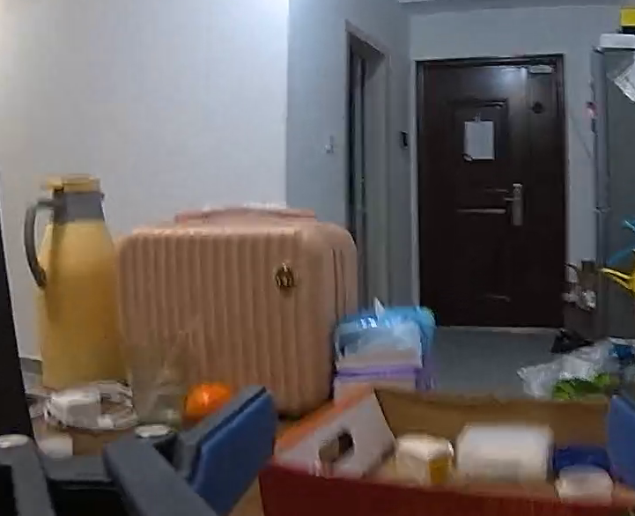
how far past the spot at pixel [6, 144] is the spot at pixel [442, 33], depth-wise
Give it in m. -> Approx. 1.06 meters
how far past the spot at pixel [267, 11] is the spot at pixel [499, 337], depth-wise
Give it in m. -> Approx. 1.57 meters
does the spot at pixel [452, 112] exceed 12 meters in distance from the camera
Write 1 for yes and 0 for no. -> 0
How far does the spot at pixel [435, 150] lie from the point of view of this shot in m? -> Approx. 5.07 meters
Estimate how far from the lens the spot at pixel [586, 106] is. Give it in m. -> Approx. 4.54 meters
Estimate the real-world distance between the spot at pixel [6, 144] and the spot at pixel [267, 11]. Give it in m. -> Approx. 2.00 meters
